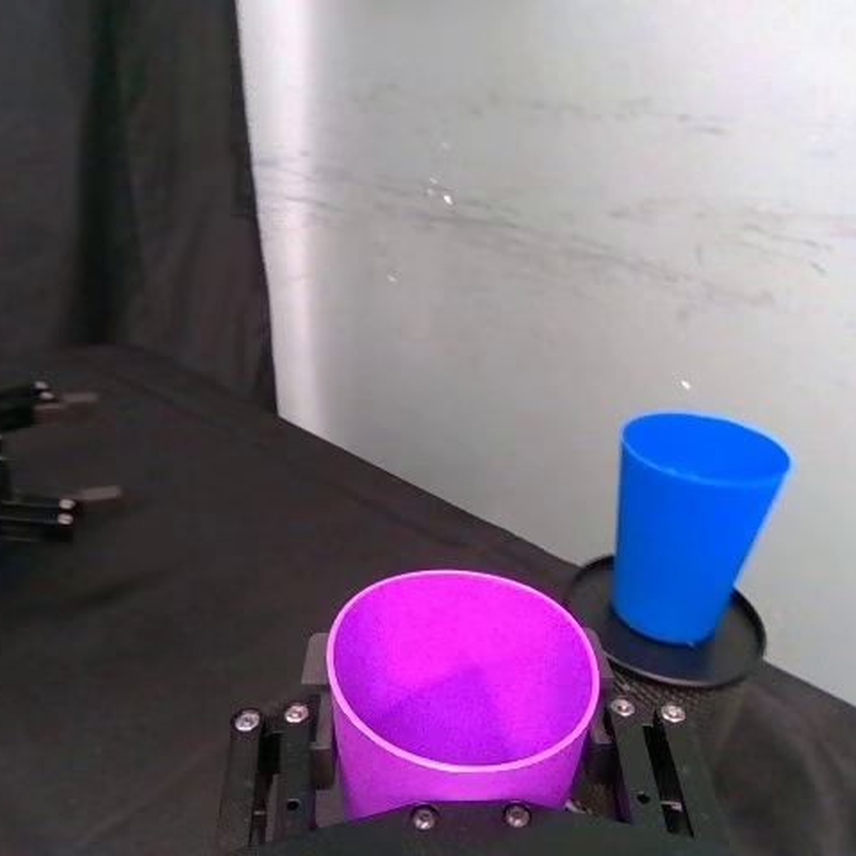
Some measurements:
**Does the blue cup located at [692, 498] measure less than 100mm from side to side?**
Yes

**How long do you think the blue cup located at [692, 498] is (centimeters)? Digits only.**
9.6

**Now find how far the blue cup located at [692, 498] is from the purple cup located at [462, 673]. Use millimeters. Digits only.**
130

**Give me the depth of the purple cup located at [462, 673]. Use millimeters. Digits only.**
163

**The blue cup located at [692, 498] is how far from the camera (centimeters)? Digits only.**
25.2

